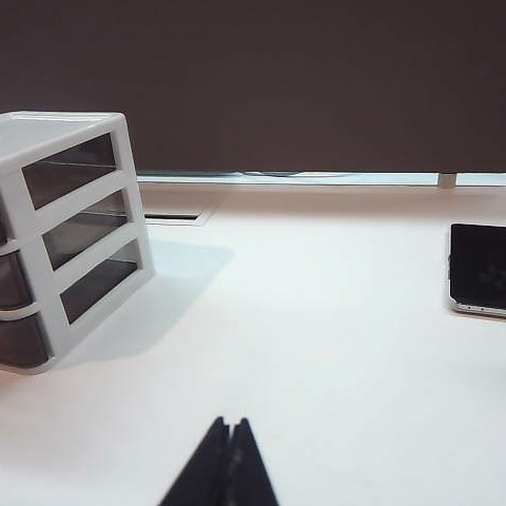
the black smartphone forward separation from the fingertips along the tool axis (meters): 0.292
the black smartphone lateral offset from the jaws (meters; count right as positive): 0.196
